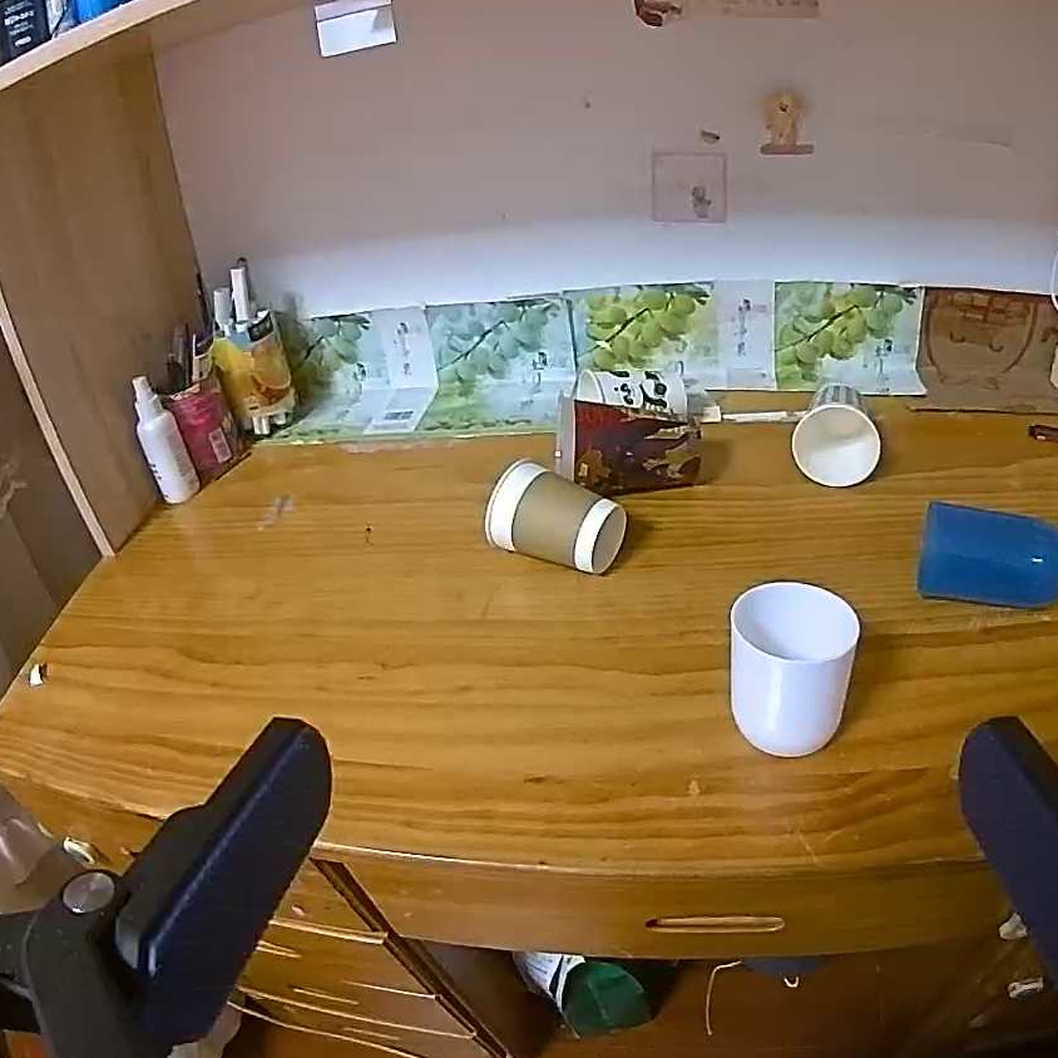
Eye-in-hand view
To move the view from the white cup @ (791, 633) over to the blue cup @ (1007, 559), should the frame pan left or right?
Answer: right
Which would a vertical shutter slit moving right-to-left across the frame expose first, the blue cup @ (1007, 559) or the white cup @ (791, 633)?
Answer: the blue cup
